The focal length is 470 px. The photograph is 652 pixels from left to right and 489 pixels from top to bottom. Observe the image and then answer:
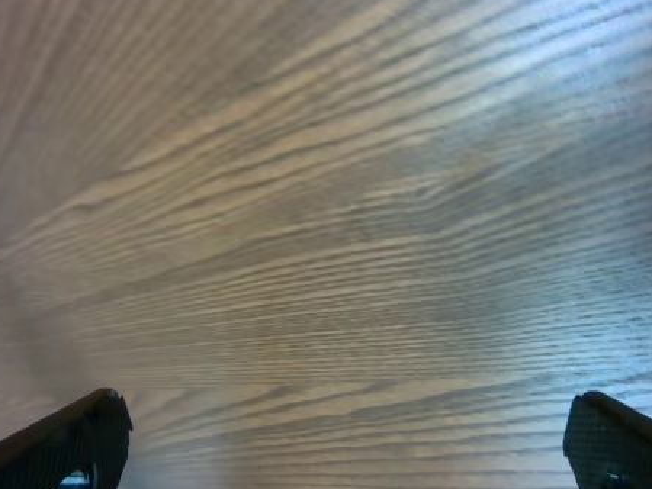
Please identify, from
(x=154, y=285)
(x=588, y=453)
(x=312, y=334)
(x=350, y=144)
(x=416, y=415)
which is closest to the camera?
(x=588, y=453)

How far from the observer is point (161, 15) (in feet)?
0.783

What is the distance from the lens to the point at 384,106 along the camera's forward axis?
0.189 m

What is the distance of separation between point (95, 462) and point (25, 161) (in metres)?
0.358

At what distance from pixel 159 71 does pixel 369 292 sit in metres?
0.162

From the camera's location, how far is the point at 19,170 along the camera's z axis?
1.252 ft

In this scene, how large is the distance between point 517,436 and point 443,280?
8.1cm

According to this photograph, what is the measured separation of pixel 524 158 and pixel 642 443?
0.116 meters

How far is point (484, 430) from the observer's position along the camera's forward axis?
0.719 ft

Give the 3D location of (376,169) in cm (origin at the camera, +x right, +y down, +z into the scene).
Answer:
(2.2, -3.2, 20.1)

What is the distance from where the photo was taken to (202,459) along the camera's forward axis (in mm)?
388

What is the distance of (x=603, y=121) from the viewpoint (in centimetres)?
14.8

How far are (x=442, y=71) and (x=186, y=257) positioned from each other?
0.643 ft

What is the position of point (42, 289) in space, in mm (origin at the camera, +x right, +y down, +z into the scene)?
(-257, 41, 439)

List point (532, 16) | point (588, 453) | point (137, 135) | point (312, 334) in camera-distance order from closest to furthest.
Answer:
point (588, 453) < point (532, 16) < point (312, 334) < point (137, 135)

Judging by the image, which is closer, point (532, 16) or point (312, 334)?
point (532, 16)

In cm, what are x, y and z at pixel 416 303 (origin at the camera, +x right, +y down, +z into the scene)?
(4.2, 2.7, 21.5)

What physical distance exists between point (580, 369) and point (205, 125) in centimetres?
21.0

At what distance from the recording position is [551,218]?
0.551 ft

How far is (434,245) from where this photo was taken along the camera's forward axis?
199 mm

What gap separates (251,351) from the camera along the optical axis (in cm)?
29.7

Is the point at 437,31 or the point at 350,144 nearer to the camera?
the point at 437,31

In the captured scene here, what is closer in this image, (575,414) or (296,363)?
(575,414)
